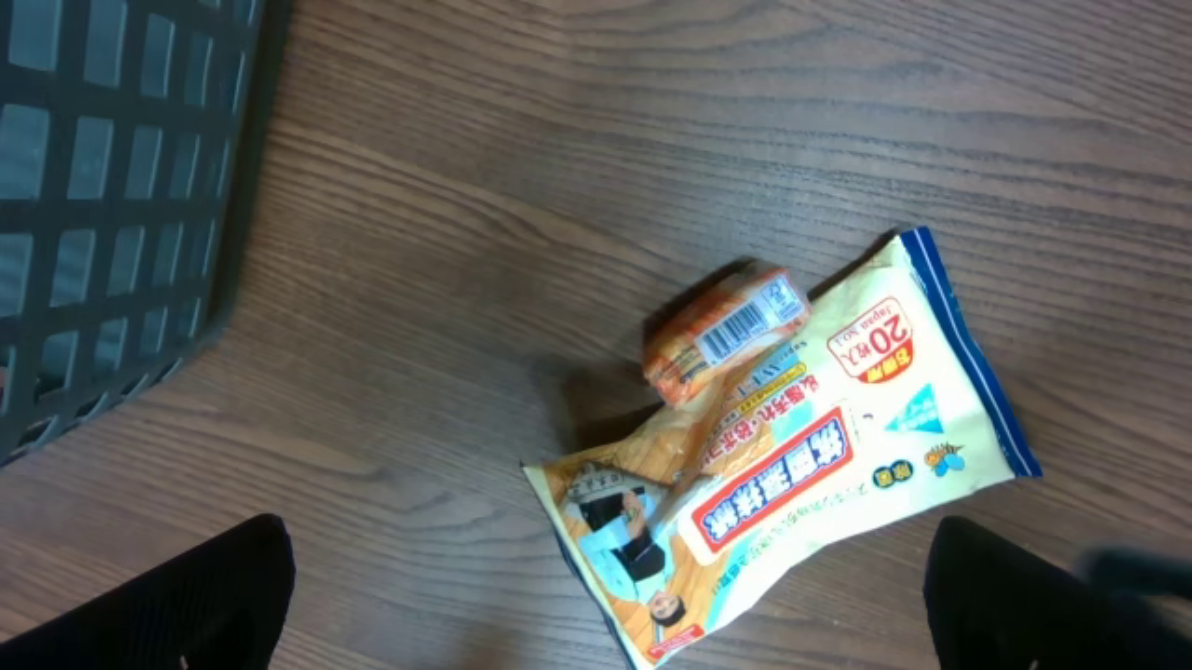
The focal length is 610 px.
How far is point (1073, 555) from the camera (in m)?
0.32
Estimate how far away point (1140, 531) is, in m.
0.31
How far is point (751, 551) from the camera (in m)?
0.30
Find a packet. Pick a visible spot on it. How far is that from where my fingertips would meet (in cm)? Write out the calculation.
Where the fingertips would meet: pixel (593, 550), depth: about 9.5 cm
Packet: pixel (833, 425), depth: about 27.9 cm
Forward = object depth - fingertip depth = 27.9 - 9.5 = 18.4 cm
Right of the fingertips: about 10.9 cm
Down from the fingertips: about 0.7 cm
Distance = sqrt(forward^2 + right^2 + down^2) = sqrt(18.4^2 + 10.9^2 + 0.7^2) = 21.4 cm
